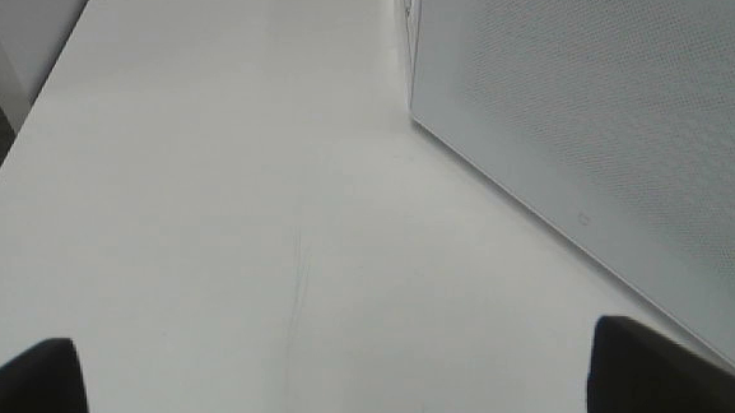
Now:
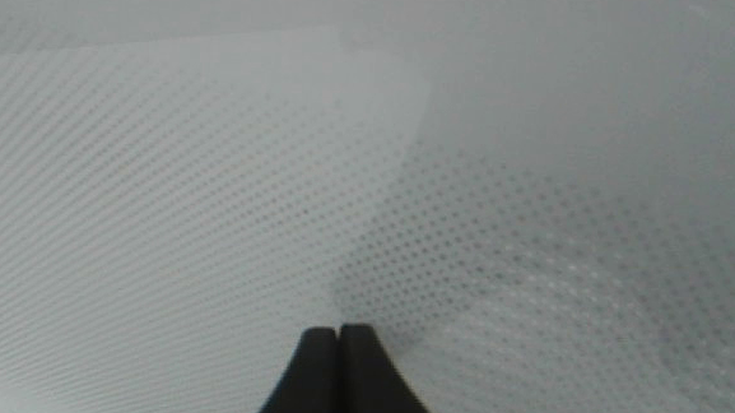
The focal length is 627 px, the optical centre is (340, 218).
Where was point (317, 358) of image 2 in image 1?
on the gripper
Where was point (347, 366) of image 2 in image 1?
on the gripper
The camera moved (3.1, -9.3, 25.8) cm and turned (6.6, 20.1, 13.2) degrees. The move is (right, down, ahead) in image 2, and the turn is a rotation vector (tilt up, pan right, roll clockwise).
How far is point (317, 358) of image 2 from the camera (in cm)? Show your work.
Match in image 1: it moves with the camera, so can't triangulate
Depth by eye: about 10.2 cm
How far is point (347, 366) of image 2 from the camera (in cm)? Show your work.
Match in image 1: it moves with the camera, so can't triangulate
Depth by eye: about 10.0 cm
